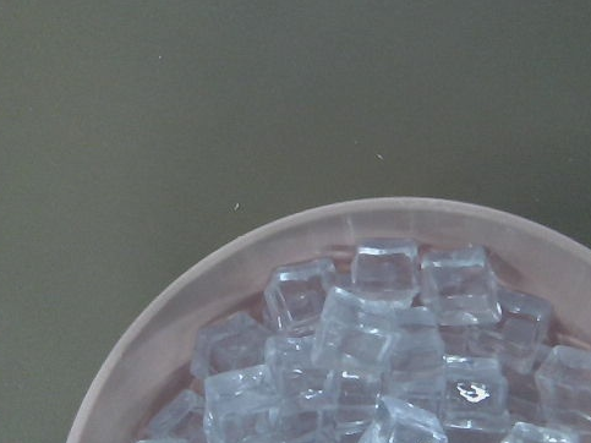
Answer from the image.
I'd like to know which is nearer the camera: the point at (126, 430) or the point at (118, 165). Use a full sentence. Answer: Of the point at (126, 430) and the point at (118, 165), the shallower in depth is the point at (126, 430).
Tell me how far it is between the point at (118, 165) and the point at (192, 233). Use mm. Reply in plain English. Answer: Straight-line distance, the point at (118, 165) to the point at (192, 233): 47 millimetres.
Can you tell how far the point at (4, 5) is from the camera? Use mm. Use a full sentence. Answer: The point at (4, 5) is at a depth of 279 millimetres.
Tell me the distance from the viewpoint to the point at (36, 195). Use mm. Use a full sentence. Answer: The point at (36, 195) is at a depth of 270 millimetres.
